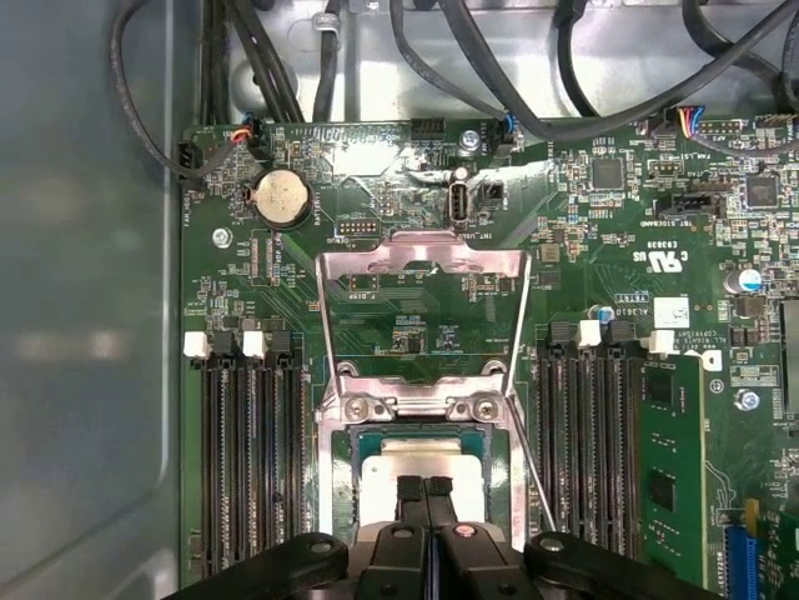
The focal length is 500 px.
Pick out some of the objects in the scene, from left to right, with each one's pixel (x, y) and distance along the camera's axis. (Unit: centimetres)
1. black cable: [206, 94]; 20.4 cm
2. black cable: [220, 59]; 20.6 cm
3. black cable: [264, 80]; 20.0 cm
4. black RAM slot: [264, 475]; 18.2 cm
5. black cable: [277, 71]; 20.0 cm
6. black cable: [321, 111]; 20.3 cm
7. metal CPU socket bracket: [350, 399]; 17.9 cm
8. black cable: [477, 51]; 13.9 cm
9. black RAM slot: [544, 401]; 18.1 cm
10. black cable: [567, 71]; 19.3 cm
11. black RAM slot: [577, 449]; 18.0 cm
12. black RAM slot: [587, 360]; 17.8 cm
13. black RAM slot: [602, 485]; 17.7 cm
14. black RAM slot: [614, 365]; 17.8 cm
15. green motherboard: [649, 330]; 18.3 cm
16. black cable: [698, 28]; 17.5 cm
17. blue connector: [742, 549]; 17.2 cm

